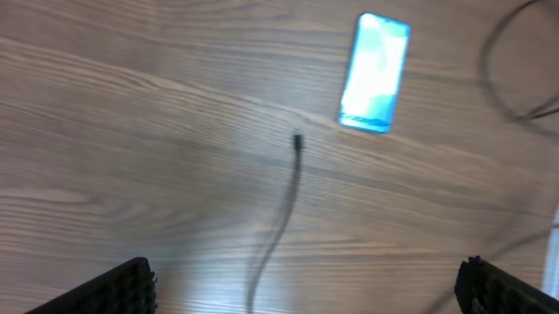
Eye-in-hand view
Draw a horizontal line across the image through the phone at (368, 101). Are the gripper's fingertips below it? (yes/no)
yes
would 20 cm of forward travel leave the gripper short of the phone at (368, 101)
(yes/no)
yes
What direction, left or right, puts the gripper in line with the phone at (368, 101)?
right
